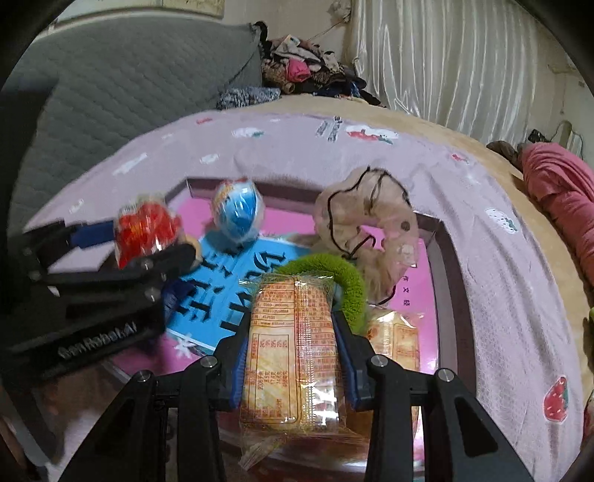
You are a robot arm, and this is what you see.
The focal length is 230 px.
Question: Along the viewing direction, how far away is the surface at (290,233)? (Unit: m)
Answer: Roughly 0.223 m.

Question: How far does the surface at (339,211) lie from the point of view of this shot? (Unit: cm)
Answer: Around 17.4 cm.

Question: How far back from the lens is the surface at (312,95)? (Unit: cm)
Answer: Estimated at 128.1 cm.

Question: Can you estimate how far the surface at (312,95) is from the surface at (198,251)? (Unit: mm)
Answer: roughly 1590 mm

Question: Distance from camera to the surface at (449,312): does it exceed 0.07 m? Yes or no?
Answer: yes

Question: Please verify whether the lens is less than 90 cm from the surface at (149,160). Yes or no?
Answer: yes

